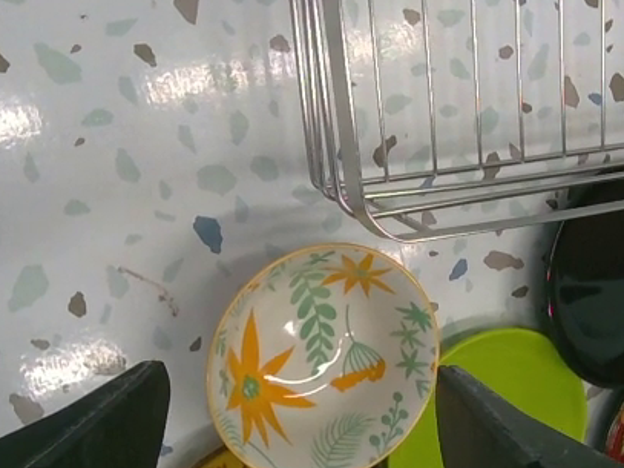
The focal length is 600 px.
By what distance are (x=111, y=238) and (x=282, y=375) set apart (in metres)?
0.116

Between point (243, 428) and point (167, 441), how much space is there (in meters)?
0.058

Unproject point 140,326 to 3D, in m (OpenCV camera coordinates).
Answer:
(-0.088, 0.048, 0.308)

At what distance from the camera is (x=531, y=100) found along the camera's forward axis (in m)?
0.372

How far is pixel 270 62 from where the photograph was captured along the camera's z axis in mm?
316

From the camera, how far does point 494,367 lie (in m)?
0.380

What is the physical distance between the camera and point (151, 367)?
0.136 meters

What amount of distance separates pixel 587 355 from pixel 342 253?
212 mm

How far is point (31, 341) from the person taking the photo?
29.2 centimetres

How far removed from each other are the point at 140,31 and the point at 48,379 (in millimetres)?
176

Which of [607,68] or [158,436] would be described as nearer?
[158,436]

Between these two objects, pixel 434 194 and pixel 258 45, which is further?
pixel 434 194

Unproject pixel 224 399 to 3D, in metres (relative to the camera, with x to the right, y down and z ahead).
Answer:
(-0.041, 0.078, 0.280)

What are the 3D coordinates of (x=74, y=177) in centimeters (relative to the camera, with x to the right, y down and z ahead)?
(-11.3, -2.7, 29.1)

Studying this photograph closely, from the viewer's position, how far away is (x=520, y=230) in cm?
38.1

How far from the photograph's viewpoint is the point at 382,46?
1.102ft

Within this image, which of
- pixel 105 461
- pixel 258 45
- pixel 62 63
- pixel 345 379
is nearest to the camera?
pixel 105 461

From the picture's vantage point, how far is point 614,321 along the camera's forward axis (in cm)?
40.5

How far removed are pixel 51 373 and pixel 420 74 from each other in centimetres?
25.5

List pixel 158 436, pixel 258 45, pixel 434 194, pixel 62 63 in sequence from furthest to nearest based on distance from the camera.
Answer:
pixel 434 194 → pixel 258 45 → pixel 62 63 → pixel 158 436

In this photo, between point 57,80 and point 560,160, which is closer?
point 57,80

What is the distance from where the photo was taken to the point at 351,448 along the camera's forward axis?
30.6 centimetres

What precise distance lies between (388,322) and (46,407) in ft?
0.593
